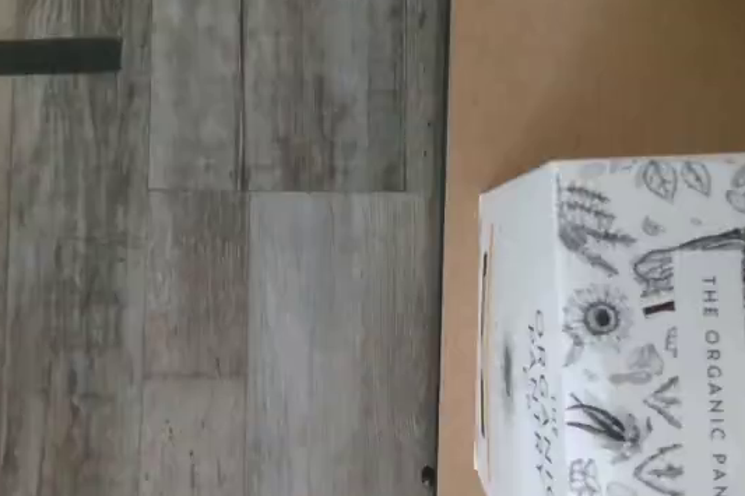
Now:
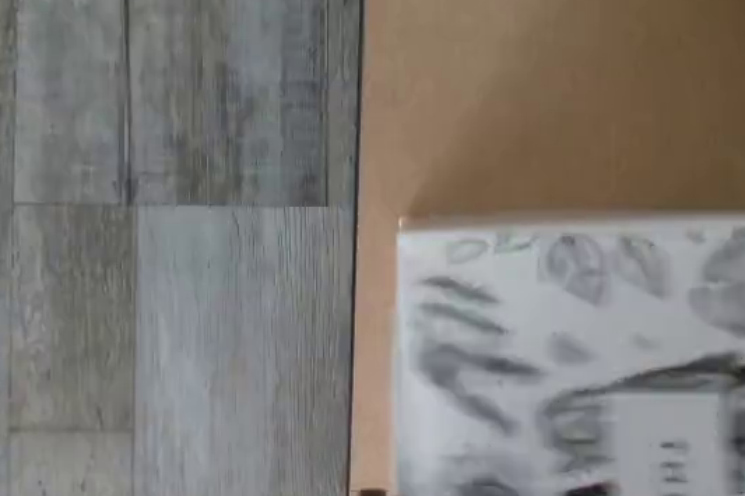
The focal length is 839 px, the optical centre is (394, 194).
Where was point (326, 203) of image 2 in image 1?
[404, 189]
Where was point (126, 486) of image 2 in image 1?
[239, 424]
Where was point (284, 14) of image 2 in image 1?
[370, 35]
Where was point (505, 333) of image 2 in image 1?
[615, 218]
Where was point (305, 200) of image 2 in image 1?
[386, 187]
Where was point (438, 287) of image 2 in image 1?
[575, 192]
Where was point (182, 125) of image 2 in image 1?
[286, 125]
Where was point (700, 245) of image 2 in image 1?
[732, 165]
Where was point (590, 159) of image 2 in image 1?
[629, 149]
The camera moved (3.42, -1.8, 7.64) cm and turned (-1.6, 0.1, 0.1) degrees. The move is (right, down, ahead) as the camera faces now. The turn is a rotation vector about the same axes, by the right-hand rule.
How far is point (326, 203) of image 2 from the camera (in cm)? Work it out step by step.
Same point in image 1: (404, 189)
Lens distortion: small
Corrected for the turn = (404, 189) rotated by (1.6, -0.1, -0.1) degrees = (403, 166)
Disparity in x = 403 - 326 = 77 px
Pixels from centre = 403 - 394 = 9 px
Depth = (focal length * move right - pixels from centre * move ahead) / disparity = (839 * 3.42 - 9 * 7.64) / 77 = (2869.38 - 68.76) / 77 = 2800.62 / 77 = 36.4 cm
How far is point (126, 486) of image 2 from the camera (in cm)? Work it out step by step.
Same point in image 1: (239, 424)
Lens distortion: small
Corrected for the turn = (239, 424) rotated by (1.6, -0.1, -0.1) degrees = (239, 399)
Disparity in x = 239 - 126 = 113 px
Pixels from centre = 239 - 394 = -155 px
Depth = (focal length * move right - pixels from centre * move ahead) / disparity = (839 * 3.42 - (-155) * 7.64) / 113 = (2869.38 - (-1184.2)) / 113 = 4053.58 / 113 = 35.9 cm
